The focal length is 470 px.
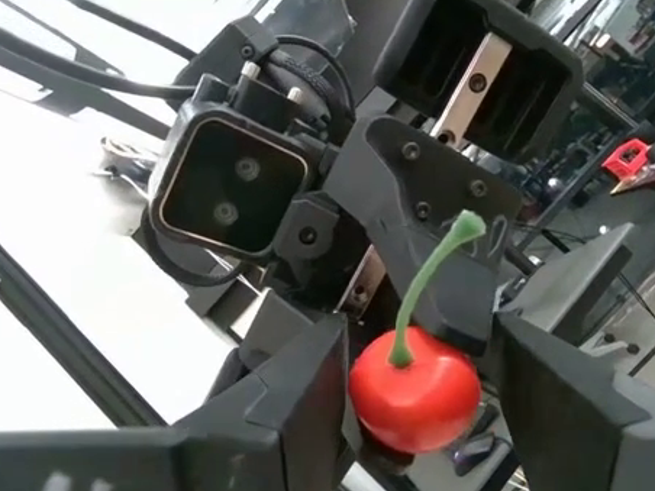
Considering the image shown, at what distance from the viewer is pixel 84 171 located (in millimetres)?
3038

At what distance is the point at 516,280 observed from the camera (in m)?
1.551

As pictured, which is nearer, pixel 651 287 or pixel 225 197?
pixel 225 197

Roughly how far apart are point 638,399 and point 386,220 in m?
0.078

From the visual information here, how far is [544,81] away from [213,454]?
168mm

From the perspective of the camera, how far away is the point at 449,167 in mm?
144

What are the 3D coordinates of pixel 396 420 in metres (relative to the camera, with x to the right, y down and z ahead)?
(0.013, 0.032, 0.083)

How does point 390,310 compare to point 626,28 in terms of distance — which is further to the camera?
point 626,28

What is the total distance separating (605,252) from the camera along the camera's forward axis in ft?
3.346

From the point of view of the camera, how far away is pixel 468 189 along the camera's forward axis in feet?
0.474

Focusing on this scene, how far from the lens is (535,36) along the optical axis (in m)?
0.156

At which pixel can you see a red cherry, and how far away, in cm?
[412, 396], 8.3 cm

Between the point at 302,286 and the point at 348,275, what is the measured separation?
16mm

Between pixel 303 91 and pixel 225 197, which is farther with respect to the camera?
pixel 303 91

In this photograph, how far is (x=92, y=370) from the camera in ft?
2.022

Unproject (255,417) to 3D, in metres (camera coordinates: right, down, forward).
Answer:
(-0.009, 0.022, 0.062)

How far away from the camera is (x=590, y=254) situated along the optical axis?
43.21 inches

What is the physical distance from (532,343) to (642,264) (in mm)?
3811
